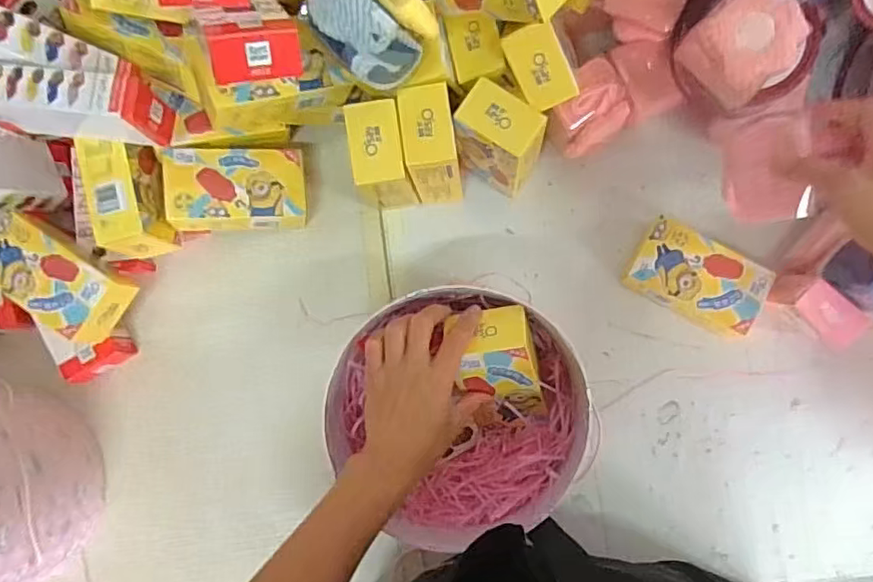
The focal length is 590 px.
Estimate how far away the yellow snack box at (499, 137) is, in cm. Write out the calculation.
Opposite edges: (454, 111), (535, 162)
Actual span ≈ 9.4 cm
Span in pixels = √((535 - 454)² + (162 - 111)²) = 96 px
Distance = focal length × actual span / span in pixels = 590 × 9.4 / 96 = 57.8 cm
